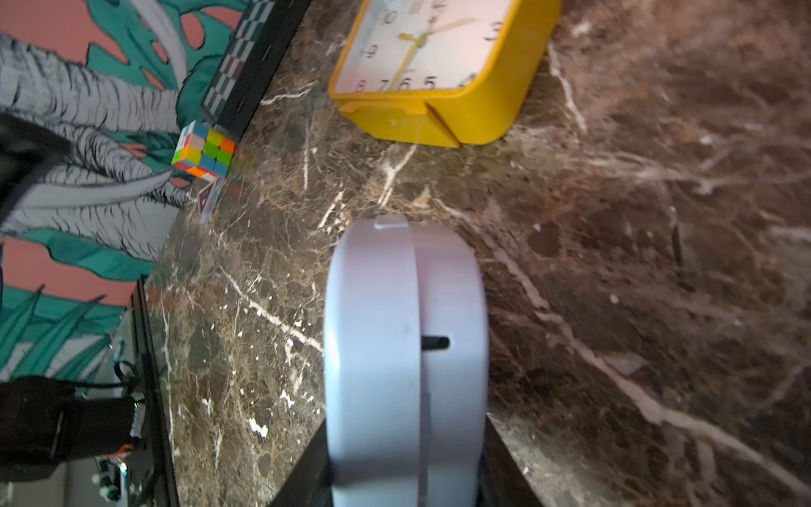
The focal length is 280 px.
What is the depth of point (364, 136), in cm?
25.5
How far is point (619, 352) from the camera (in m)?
0.119
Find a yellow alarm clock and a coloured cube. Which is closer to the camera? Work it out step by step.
Yellow alarm clock: at (437, 64), depth ≈ 18.1 cm
Coloured cube: at (204, 150), depth ≈ 40.9 cm
Compare the depths: 18.1 < 40.9
Closer to the camera: yellow alarm clock
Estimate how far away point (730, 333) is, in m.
0.102
